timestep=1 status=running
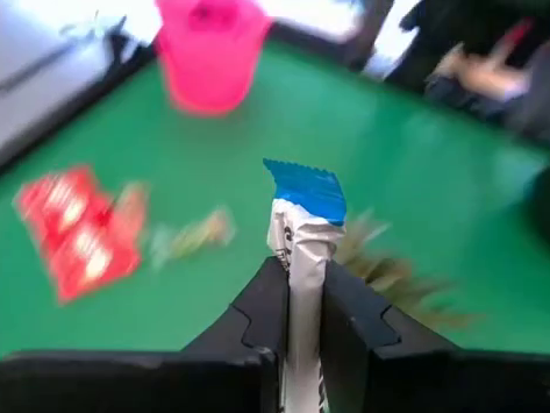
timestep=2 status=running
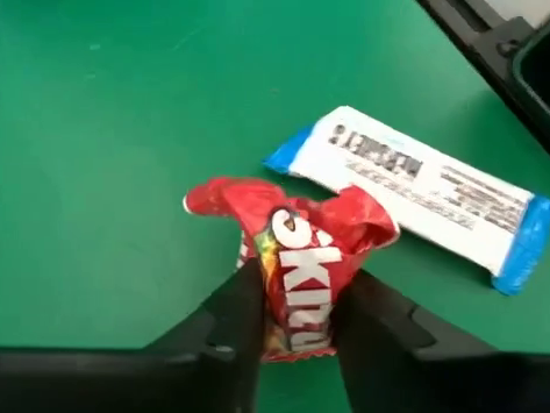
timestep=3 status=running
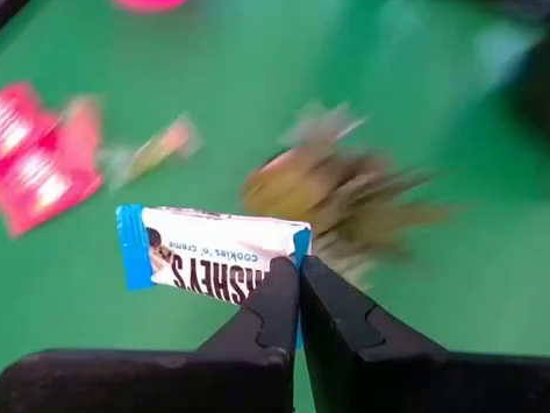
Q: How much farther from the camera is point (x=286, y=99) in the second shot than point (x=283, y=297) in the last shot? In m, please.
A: 0.066
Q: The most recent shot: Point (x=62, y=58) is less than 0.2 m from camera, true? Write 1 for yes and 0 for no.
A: 0
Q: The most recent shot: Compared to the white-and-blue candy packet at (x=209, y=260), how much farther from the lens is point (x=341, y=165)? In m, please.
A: 0.149
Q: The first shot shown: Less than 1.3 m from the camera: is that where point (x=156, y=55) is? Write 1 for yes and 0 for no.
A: 1
